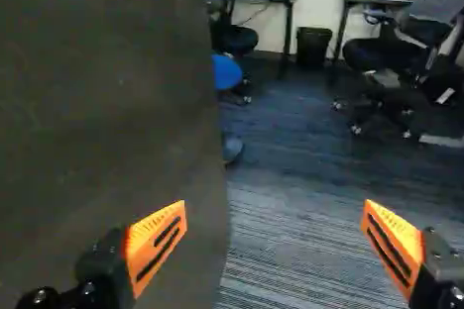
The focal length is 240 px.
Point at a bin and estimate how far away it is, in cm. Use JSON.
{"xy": [313, 47], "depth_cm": 250.1}
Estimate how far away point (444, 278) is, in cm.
10.7
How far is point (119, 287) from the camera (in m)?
0.112
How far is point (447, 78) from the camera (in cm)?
206.3
